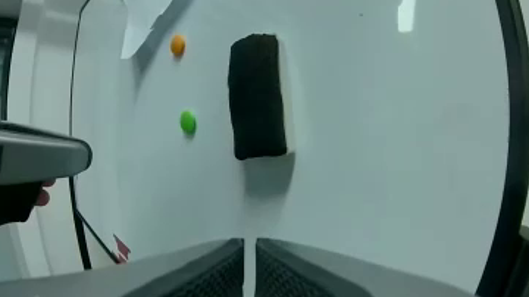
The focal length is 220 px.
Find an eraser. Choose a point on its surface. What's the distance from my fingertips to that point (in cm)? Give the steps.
Where the fingertips would meet: pixel (234, 230), depth: about 10.7 cm
Eraser: pixel (256, 96), depth: about 18.9 cm
Ahead = object depth - fingertip depth = 18.9 - 10.7 = 8.2 cm
Right of the fingertips: about 1.4 cm
Down from the fingertips: about -7.8 cm
Straight-line distance = sqrt(ahead^2 + right^2 + down^2) = sqrt(8.2^2 + 1.4^2 + (-7.8)^2) = 11.4 cm
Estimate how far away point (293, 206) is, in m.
0.20
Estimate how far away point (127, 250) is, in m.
0.46
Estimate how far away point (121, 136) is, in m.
0.45
